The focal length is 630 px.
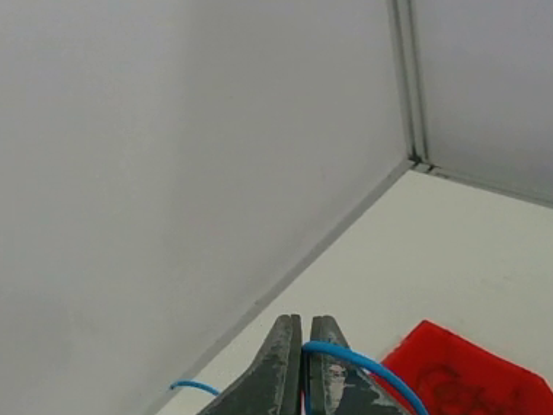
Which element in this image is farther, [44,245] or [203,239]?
[203,239]

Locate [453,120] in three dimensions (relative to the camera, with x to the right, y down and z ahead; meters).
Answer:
(0.281, -0.137, 0.991)

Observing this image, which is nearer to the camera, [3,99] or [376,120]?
[3,99]

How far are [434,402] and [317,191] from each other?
0.368 meters

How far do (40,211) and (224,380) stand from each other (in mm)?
306

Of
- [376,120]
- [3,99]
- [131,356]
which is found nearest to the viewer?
[3,99]

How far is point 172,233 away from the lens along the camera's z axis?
0.737 metres

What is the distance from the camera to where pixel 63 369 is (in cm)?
67.2

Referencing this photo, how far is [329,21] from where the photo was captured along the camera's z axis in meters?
0.842

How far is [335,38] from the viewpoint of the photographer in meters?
0.857

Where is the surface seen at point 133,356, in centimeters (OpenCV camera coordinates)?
(-16.8, 17.5, 74.1)

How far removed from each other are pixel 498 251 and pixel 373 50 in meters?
0.341

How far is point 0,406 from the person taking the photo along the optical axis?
63.0 centimetres

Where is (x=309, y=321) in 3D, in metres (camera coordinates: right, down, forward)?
(0.043, 0.148, 0.807)

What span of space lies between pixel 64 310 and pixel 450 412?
1.365 feet

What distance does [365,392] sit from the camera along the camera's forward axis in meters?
0.094

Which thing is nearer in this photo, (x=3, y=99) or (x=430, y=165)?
(x=3, y=99)

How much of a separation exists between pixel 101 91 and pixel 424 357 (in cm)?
42.7

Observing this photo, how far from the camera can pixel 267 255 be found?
86.8 centimetres

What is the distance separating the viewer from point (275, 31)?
0.776 m

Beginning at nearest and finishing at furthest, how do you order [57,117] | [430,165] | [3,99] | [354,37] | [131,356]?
[3,99] < [57,117] < [131,356] < [354,37] < [430,165]

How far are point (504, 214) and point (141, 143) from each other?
511mm

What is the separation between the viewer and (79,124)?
2.041ft
